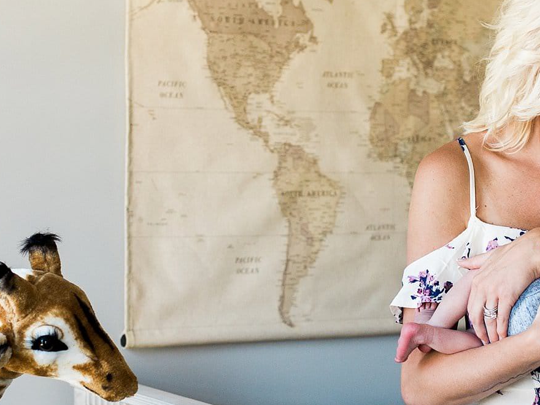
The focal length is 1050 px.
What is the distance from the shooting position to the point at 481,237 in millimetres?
1365

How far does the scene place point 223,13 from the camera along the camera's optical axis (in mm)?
2090

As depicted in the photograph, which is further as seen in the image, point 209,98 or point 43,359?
point 209,98

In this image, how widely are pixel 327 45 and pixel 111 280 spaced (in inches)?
25.6

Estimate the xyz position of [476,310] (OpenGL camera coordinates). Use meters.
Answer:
(0.26, -0.14, -1.31)

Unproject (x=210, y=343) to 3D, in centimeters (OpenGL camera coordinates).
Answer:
(-12, -28, -213)

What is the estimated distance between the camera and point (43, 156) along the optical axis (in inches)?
79.5

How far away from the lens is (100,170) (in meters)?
2.06

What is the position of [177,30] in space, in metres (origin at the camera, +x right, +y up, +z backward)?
(-0.18, 0.34, -2.06)

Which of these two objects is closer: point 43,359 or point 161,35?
point 43,359

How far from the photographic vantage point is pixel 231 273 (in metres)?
2.12

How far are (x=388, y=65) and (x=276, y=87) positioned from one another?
0.26 metres

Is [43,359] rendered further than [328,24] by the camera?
No

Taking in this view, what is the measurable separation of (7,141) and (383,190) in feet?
2.55

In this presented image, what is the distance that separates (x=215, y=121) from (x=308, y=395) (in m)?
0.62

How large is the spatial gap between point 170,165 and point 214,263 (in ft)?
0.71

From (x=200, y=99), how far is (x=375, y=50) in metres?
0.40

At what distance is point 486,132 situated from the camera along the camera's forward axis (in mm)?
1433

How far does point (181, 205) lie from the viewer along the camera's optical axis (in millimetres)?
2085

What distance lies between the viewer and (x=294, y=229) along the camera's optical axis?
2.17 m

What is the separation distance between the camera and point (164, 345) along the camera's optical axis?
2088 mm
